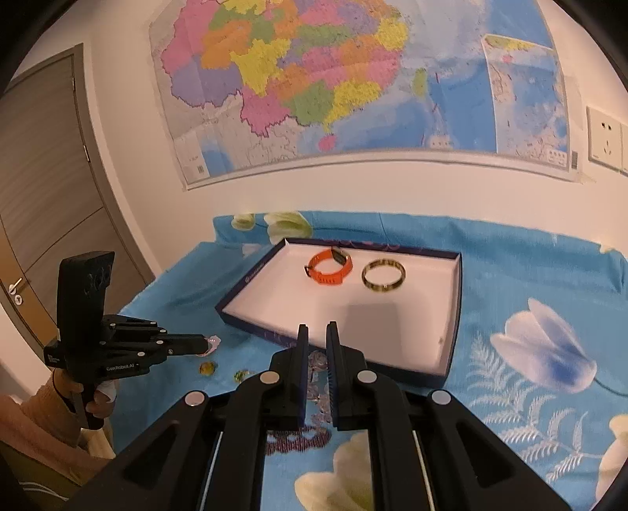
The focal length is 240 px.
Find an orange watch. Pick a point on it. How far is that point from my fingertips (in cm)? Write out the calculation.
Where the fingertips would meet: pixel (317, 338), depth ~ 12.9 cm
Orange watch: pixel (332, 279), depth ~ 33.3 cm
Forward = object depth - fingertip depth = 33.3 - 12.9 = 20.4 cm
Right of the fingertips ~ 2.2 cm
Down from the fingertips ~ -2.6 cm
Distance = sqrt(forward**2 + right**2 + down**2) = sqrt(20.4**2 + 2.2**2 + (-2.6)**2) = 20.7 cm
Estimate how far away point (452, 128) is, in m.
0.259
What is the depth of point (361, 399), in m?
0.068
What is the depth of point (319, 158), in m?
0.399
